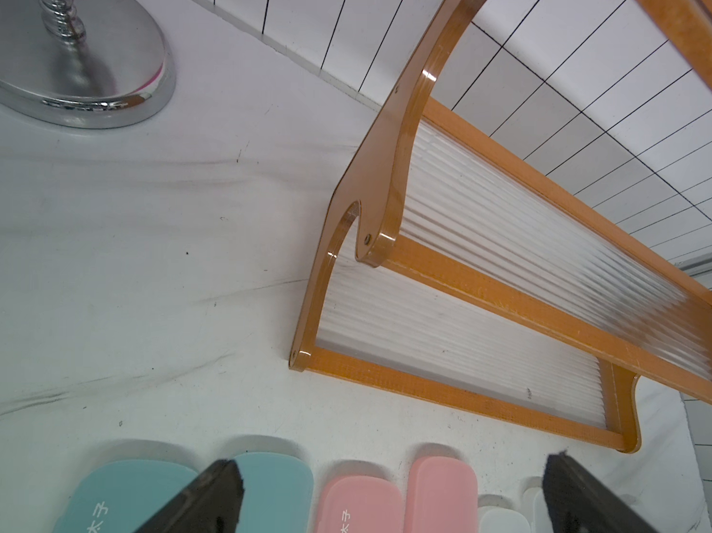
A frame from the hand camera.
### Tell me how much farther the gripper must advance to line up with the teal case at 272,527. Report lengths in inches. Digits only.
2.9

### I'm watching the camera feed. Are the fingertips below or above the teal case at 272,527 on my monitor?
above

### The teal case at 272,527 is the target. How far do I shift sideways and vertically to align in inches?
left: 3.1; down: 6.5

